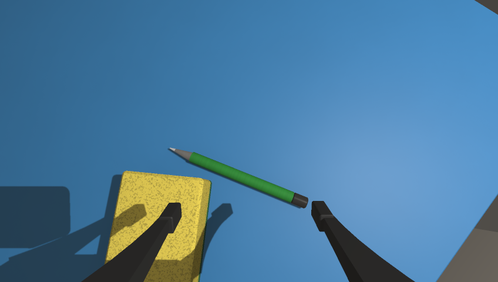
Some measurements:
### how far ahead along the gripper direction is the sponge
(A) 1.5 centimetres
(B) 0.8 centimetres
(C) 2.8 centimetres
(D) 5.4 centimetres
D

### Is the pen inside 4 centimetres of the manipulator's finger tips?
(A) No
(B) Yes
A

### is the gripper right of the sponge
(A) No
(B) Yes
B

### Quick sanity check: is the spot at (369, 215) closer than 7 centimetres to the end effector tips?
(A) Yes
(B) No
B

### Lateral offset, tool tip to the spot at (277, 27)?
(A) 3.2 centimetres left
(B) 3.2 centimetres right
B

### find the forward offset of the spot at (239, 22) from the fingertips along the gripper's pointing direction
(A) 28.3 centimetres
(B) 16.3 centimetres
B

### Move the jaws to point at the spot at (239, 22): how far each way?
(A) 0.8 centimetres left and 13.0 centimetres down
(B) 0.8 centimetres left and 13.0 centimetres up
B

